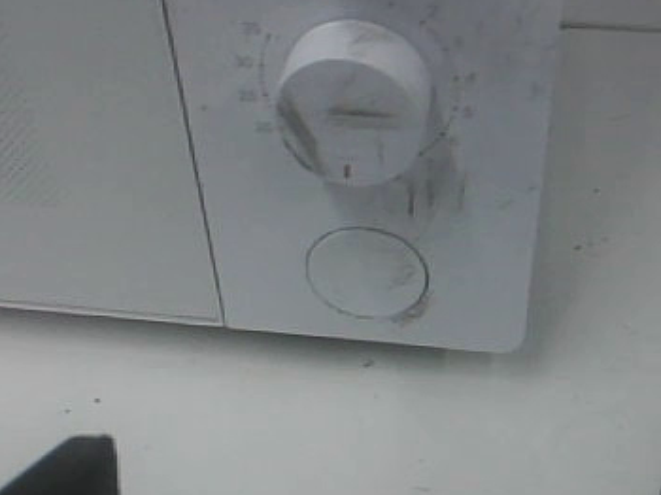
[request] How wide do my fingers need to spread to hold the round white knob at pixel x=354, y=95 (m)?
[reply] Best guess: 0.036 m.
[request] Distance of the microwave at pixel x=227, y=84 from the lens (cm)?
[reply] Roughly 23.5 cm.
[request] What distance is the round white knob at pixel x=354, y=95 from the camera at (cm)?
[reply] 21.3 cm or so.
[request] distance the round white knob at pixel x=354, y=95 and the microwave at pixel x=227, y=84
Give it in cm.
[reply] Straight line: 4.0 cm.
